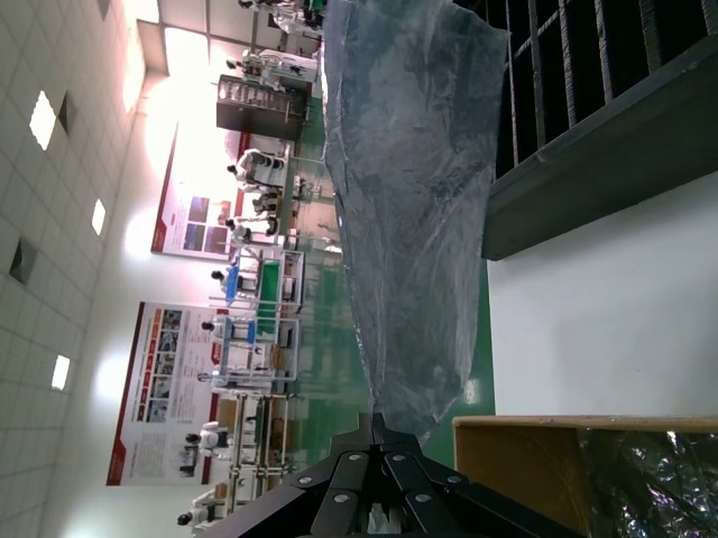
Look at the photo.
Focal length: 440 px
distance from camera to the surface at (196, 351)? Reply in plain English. The surface at (196, 351) is at a depth of 6098 millimeters.
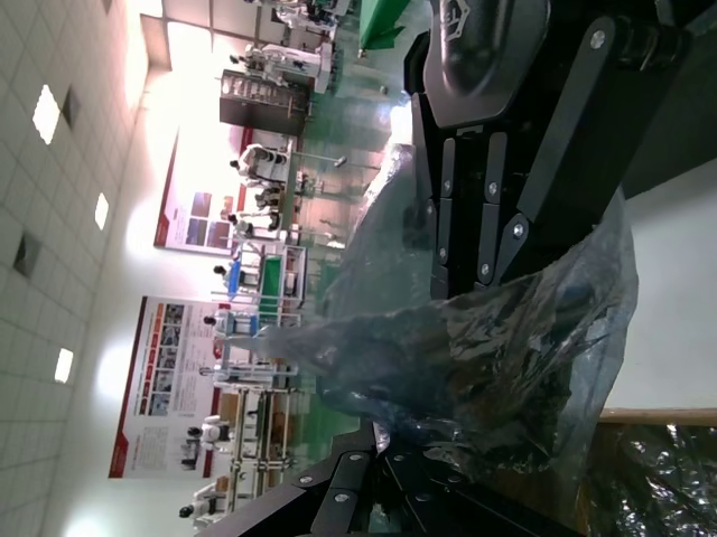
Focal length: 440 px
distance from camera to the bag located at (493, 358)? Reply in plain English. The bag located at (493, 358) is at a depth of 136 millimeters.
